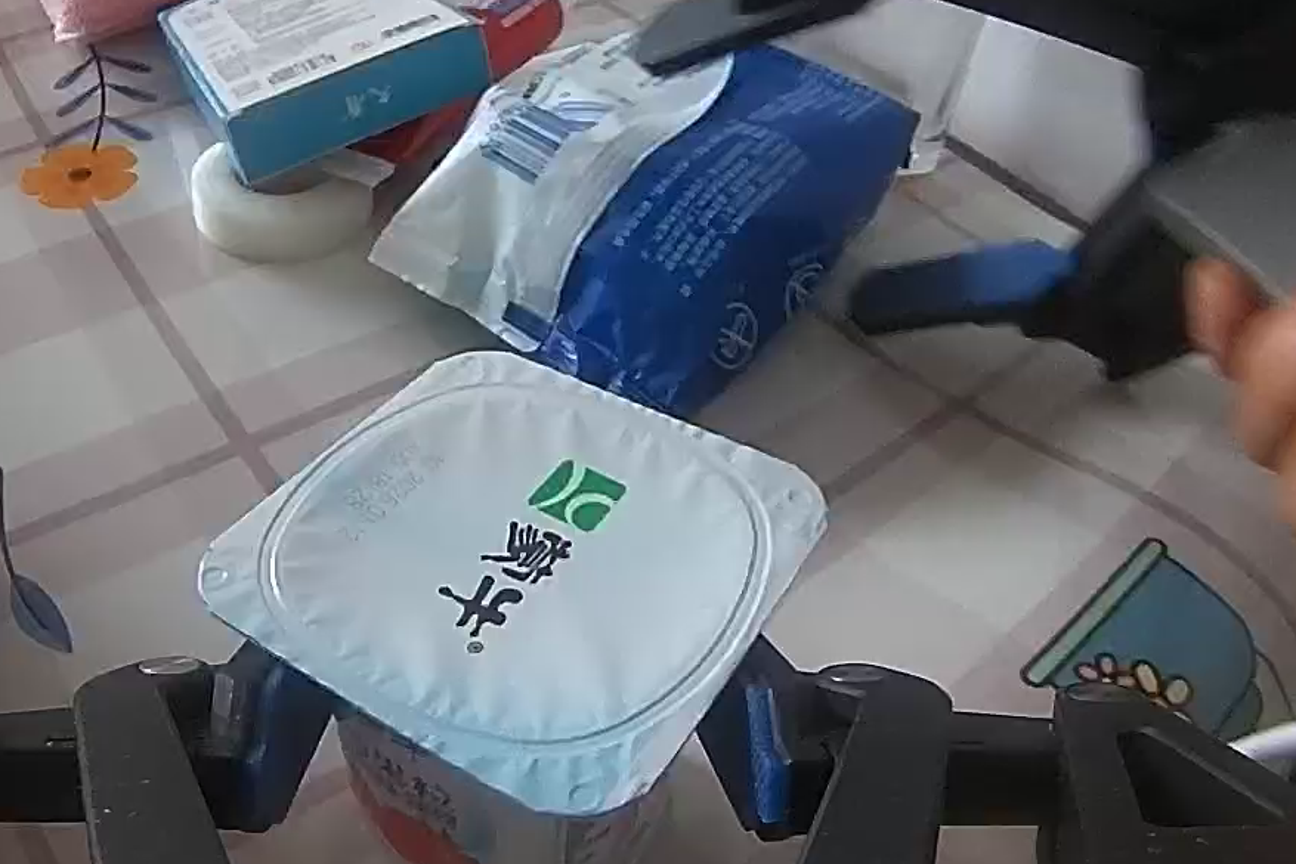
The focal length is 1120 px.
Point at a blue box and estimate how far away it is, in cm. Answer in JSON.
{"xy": [318, 59], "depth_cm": 27.3}
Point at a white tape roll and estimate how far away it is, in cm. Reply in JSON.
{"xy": [275, 201], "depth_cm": 27.2}
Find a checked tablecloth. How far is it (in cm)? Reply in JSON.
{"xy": [158, 393], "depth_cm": 23.5}
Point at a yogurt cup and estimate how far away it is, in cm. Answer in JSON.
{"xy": [512, 557], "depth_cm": 12.4}
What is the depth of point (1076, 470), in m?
0.22
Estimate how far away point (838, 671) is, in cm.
10.9
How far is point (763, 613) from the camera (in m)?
0.12
